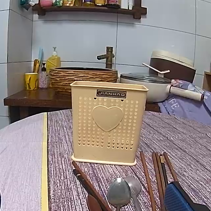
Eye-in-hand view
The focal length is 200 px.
I'm checking: the cream perforated utensil holder at pixel column 109, row 123 further than 20 inches from the camera?
no
How much distance separates the camera from the surface at column 209, row 3? Give it in inches. Leave out the unit.
51.6
Need to know if the surface at column 111, row 159 is further from the camera than the surface at column 194, row 9.
no
